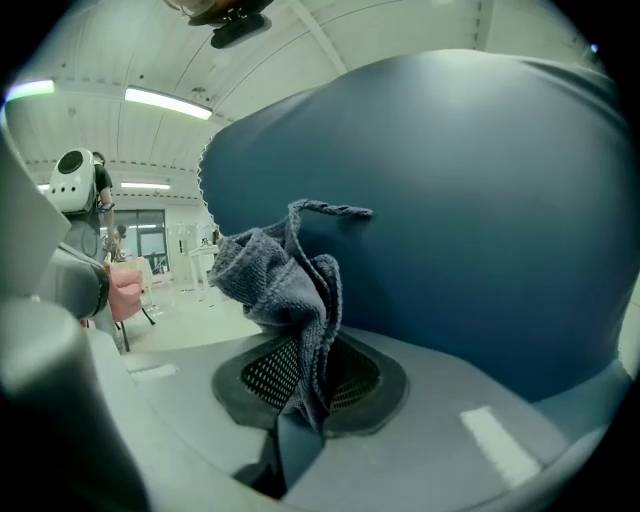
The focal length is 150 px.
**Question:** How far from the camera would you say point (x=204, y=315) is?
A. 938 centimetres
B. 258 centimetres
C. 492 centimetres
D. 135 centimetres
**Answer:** D

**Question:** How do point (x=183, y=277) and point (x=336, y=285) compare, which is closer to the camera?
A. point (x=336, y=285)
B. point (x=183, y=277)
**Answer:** A

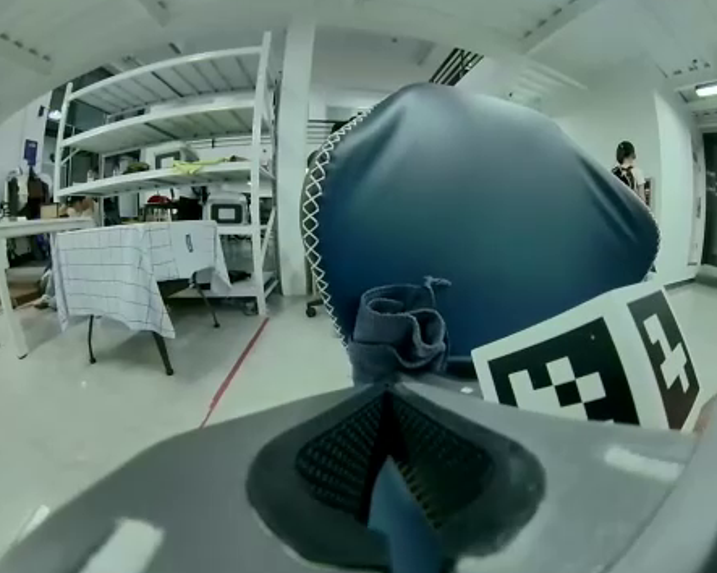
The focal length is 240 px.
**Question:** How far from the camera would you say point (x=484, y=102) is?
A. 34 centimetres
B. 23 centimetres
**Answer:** B

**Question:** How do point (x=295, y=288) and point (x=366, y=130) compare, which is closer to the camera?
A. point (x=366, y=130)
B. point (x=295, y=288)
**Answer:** A

